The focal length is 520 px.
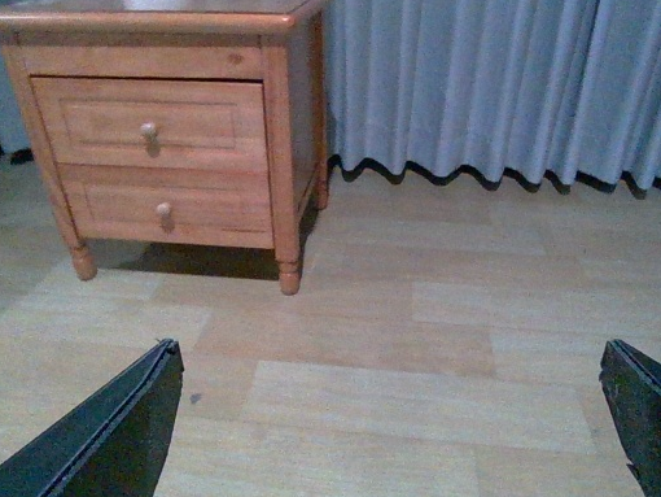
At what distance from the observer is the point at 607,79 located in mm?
1158

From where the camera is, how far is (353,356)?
85.5 centimetres

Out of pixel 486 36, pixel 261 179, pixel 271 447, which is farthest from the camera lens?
pixel 486 36

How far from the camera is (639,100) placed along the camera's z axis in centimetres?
115.8

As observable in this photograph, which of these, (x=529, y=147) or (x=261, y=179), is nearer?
(x=261, y=179)

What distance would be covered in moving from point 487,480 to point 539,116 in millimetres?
907

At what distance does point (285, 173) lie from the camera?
0.86 m

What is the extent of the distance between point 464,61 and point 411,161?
354 millimetres

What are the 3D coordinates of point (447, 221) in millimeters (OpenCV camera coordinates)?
(280, -65, 1225)

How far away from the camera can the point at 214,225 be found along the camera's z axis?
0.93m

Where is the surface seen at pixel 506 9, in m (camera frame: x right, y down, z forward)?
(0.388, -0.527, 1.116)

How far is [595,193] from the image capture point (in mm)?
1335

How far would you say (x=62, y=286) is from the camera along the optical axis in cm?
104.3

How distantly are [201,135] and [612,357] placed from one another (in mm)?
816

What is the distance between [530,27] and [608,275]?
1.855 ft

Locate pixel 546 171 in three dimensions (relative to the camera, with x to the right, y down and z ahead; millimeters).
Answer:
(595, -211, 1400)

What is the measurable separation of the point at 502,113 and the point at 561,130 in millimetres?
161

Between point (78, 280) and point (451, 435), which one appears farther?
point (78, 280)

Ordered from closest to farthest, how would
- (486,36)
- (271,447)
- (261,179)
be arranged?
(271,447) < (261,179) < (486,36)

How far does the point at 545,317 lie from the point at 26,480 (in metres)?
0.97

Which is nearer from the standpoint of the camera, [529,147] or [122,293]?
[122,293]

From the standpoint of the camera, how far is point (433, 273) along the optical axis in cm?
105.3

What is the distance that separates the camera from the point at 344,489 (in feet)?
2.12
